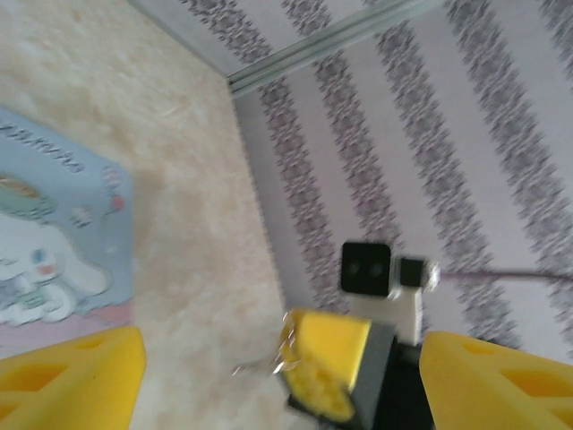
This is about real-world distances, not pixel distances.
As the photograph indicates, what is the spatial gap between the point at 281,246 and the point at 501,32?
576 mm

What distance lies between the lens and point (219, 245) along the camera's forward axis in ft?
1.700

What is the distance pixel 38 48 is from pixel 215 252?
303 mm

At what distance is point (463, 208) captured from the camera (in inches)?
25.06

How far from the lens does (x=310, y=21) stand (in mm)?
686

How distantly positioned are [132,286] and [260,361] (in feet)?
1.098

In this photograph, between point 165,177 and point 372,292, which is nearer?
point 372,292

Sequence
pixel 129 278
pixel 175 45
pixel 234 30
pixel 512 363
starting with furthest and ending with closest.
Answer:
1. pixel 234 30
2. pixel 175 45
3. pixel 129 278
4. pixel 512 363

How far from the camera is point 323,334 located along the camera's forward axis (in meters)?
0.174

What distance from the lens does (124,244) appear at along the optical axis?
0.250 meters

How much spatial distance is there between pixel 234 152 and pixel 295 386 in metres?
0.524

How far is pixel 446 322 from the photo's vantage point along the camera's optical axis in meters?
0.637

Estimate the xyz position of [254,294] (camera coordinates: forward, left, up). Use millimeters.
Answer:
(573, 42, -124)

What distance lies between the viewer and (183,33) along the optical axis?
615 millimetres

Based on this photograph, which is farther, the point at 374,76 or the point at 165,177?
the point at 374,76

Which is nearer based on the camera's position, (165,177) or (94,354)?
(94,354)

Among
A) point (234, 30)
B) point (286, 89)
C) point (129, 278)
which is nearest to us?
point (129, 278)

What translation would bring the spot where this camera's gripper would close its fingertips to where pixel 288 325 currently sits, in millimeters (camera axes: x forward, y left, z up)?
(84, -3, -20)

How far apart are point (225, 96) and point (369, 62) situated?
0.300 meters

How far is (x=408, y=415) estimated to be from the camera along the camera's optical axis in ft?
0.638

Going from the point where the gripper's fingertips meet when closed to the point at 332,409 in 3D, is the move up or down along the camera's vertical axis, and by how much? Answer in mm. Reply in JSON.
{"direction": "down", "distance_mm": 68}

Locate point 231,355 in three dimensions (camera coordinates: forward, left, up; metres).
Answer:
(0.463, 0.065, -0.181)

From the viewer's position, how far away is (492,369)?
69mm

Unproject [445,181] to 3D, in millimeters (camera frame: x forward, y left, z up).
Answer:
(649, -305, 68)

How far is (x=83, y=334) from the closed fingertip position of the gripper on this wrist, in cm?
16.2

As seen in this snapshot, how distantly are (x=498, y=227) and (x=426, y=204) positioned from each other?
0.411 feet

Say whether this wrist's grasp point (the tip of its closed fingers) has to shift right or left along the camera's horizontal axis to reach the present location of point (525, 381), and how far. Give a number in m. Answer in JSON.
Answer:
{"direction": "right", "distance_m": 0.049}
